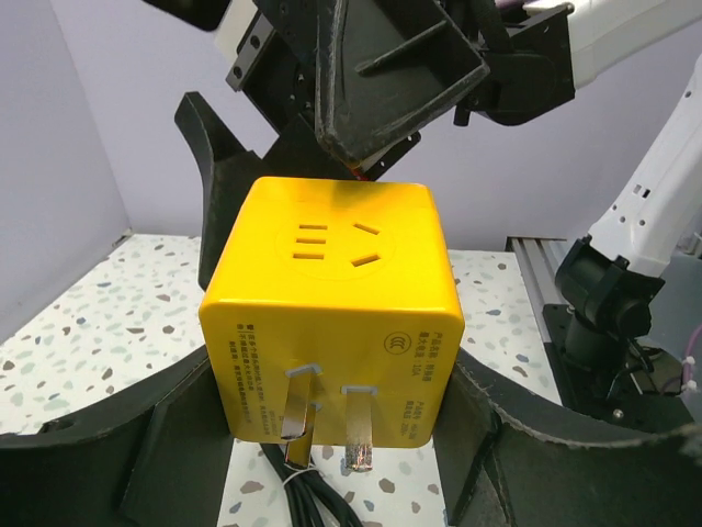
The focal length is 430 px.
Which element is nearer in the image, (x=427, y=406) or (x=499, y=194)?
(x=427, y=406)

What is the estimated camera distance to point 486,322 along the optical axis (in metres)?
0.576

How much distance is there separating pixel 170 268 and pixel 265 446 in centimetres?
42.1

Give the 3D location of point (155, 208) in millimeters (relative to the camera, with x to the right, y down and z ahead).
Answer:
(-397, -115, 832)

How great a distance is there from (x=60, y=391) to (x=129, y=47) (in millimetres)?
531

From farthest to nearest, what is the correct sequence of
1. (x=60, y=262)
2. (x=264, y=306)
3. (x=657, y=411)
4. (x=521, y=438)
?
(x=60, y=262)
(x=657, y=411)
(x=264, y=306)
(x=521, y=438)

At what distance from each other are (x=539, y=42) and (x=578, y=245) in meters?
0.251

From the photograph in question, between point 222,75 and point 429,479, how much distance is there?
0.645m

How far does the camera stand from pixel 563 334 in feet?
1.747

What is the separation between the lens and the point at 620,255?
15.84 inches

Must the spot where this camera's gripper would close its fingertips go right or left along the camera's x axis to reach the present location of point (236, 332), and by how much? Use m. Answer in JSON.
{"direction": "left", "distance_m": 0.019}

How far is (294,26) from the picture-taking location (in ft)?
0.609

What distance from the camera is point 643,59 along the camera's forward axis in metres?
0.587

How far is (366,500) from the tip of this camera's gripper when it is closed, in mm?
294

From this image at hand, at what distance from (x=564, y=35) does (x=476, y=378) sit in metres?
0.254

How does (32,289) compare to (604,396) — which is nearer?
(604,396)

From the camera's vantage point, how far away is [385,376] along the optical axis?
105 mm

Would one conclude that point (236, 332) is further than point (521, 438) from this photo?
Yes

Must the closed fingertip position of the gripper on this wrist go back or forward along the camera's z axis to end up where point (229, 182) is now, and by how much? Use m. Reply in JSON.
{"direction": "forward", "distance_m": 0.057}

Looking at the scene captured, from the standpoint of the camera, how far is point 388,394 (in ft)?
0.357

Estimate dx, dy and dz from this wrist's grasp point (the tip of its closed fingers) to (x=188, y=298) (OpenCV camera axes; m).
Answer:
(-0.246, 0.022, 0.490)

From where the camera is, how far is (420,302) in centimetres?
9.4

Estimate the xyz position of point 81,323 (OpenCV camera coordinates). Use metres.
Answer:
(-0.389, 0.079, 0.595)

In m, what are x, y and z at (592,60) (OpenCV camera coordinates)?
(0.152, -0.133, 0.273)

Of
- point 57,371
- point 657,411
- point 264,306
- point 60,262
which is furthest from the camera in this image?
point 60,262

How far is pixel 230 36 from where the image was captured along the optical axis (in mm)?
224

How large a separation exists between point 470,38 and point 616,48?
0.107 meters
